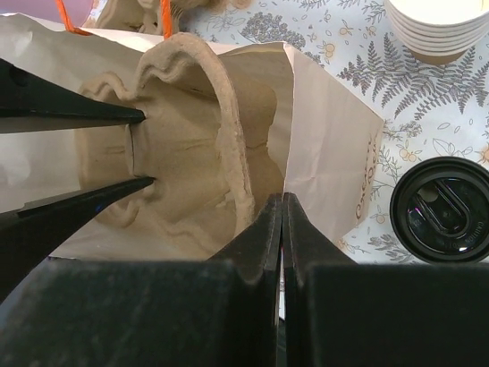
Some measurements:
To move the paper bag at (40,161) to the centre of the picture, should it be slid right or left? Right
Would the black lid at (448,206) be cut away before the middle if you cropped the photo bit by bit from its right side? Yes
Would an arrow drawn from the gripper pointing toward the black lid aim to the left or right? Right
